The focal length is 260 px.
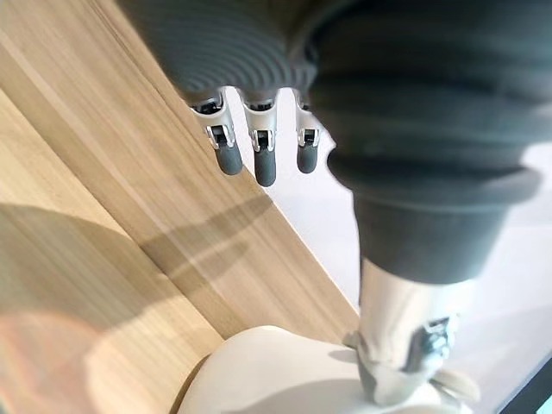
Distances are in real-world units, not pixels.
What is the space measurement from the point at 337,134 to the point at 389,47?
0.66 inches

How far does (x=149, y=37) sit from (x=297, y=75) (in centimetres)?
3.6

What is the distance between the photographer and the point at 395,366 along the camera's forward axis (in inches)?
2.43

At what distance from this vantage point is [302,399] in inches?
3.65

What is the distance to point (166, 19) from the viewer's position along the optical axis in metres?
0.05

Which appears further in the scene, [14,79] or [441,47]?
[14,79]

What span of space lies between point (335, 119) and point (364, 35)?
0.01 meters

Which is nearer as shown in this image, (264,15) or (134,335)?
(264,15)

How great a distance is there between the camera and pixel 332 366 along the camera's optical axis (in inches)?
4.22

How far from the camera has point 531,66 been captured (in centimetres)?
3.8

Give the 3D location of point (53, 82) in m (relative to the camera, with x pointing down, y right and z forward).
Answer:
(-0.063, -0.111, 0.123)

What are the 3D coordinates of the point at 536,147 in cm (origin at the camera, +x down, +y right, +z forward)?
(-5.8, 22.1, 22.7)

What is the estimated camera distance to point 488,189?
0.145 feet

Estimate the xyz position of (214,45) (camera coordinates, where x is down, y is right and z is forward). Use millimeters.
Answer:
(-39, -16, 60)

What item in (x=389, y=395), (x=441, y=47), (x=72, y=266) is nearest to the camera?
(x=441, y=47)

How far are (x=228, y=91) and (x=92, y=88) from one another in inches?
2.69

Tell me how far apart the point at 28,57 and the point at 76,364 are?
139 millimetres

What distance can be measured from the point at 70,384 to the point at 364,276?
104 mm

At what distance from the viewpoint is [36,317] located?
0.09 meters

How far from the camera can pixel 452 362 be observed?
21.8 cm

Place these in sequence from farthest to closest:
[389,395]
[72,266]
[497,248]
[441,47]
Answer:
1. [497,248]
2. [72,266]
3. [389,395]
4. [441,47]

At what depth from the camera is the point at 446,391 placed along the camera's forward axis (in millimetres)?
202
